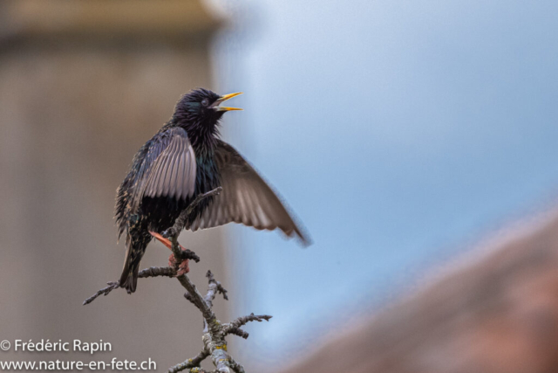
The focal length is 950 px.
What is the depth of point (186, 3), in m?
1.178
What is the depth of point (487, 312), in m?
1.119
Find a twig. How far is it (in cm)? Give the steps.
Position in the image: (140, 275)
Edges: (84, 300), (173, 268)
Apparent size = √((173 - 84)² + (300 - 268)²) = 95 px
True size ≈ 8.6 cm
Depth = focal length × true size / apparent size = 950 × 8.6 / 95 = 86.0 cm
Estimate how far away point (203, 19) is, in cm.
115.4
